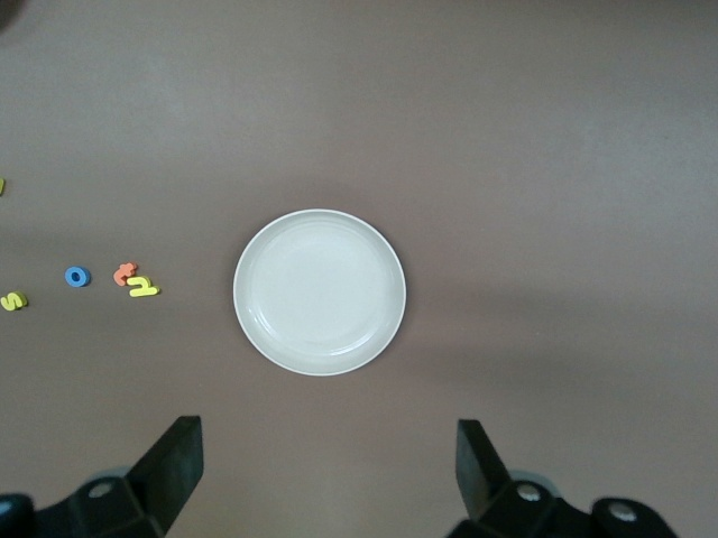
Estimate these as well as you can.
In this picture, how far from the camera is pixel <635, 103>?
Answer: 19in.
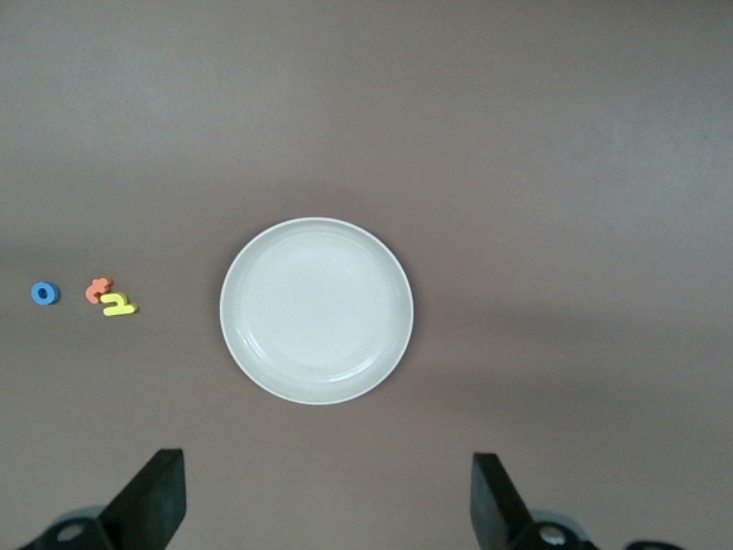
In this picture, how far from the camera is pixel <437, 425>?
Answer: 22in.
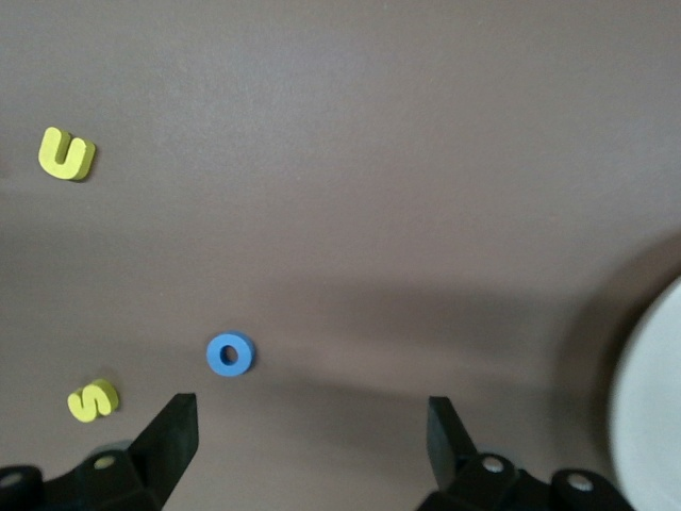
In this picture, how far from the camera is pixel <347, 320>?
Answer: 9in.
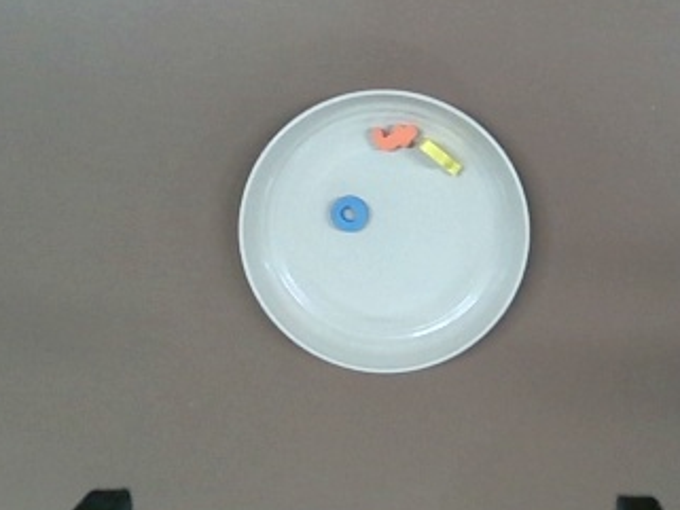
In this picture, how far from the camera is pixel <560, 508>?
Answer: 24in.
